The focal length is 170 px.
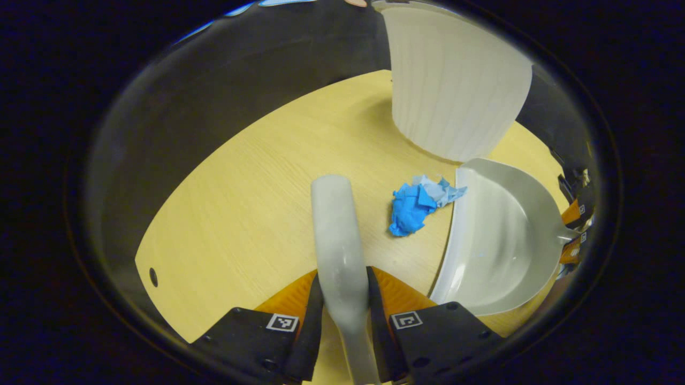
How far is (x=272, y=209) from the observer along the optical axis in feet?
0.69

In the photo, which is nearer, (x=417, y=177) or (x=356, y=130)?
(x=417, y=177)

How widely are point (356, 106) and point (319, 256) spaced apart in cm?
34.4

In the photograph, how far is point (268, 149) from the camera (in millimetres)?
270

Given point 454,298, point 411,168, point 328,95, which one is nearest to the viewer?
point 454,298

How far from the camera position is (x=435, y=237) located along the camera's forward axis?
0.17 m

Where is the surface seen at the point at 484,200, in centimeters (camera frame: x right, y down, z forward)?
(21.3, 1.1, 18.9)

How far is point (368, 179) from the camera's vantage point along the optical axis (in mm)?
223

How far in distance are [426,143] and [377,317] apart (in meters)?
0.25

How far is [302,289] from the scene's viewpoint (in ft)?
0.34

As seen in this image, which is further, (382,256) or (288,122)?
(288,122)

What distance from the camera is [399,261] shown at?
16.6cm

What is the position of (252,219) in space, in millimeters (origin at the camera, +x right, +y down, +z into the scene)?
(-122, 39, 204)

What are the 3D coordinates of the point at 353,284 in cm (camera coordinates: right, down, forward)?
(0.8, 7.3, 10.6)

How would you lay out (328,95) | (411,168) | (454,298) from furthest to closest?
(328,95), (411,168), (454,298)

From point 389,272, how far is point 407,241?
0.04m

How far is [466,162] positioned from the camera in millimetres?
214

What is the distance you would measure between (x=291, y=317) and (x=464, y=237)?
0.21 meters

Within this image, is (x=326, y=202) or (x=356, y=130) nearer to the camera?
(x=326, y=202)

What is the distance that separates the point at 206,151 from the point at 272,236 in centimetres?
26.7

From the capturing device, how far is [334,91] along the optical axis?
0.37 meters

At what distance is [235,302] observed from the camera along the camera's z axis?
14.2cm

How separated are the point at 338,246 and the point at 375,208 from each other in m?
0.10
